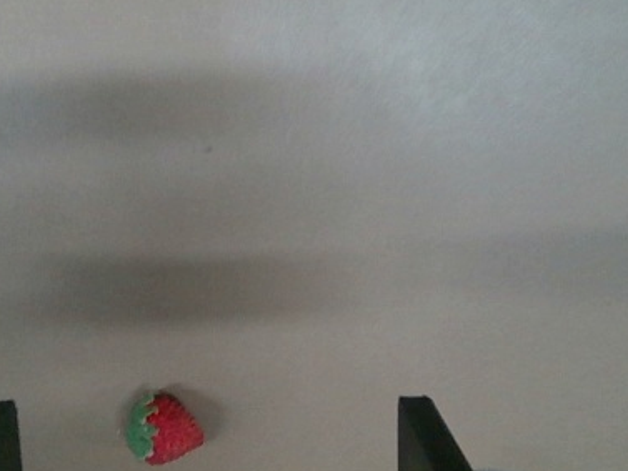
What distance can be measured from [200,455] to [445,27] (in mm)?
241

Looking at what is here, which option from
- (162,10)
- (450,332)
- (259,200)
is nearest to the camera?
(162,10)

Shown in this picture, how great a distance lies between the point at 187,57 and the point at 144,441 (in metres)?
0.185

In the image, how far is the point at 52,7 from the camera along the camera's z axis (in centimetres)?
27.6

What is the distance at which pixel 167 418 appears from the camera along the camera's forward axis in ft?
1.038

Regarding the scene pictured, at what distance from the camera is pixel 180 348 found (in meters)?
0.321

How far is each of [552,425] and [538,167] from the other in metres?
0.129

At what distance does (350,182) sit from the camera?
302mm

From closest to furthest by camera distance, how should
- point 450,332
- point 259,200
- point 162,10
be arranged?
point 162,10 → point 259,200 → point 450,332

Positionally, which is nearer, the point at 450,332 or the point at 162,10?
the point at 162,10

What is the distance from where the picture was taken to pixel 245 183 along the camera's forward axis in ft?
0.986

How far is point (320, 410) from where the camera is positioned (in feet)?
1.088

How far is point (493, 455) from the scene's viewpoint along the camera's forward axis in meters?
0.340

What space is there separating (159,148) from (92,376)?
0.122 metres

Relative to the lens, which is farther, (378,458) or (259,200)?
(378,458)

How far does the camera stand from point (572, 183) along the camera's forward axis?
0.306 m

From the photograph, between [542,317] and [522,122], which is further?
[542,317]

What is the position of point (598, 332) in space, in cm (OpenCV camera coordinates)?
(13.5, 4.5, 32.5)

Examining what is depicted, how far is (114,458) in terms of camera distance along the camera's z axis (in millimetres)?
336

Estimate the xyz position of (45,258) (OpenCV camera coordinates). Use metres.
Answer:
(-0.132, 0.012, 0.307)

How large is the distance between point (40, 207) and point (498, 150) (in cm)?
21.7

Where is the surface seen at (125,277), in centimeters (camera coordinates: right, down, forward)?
(-9.2, 2.0, 31.1)

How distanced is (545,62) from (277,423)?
21.4cm
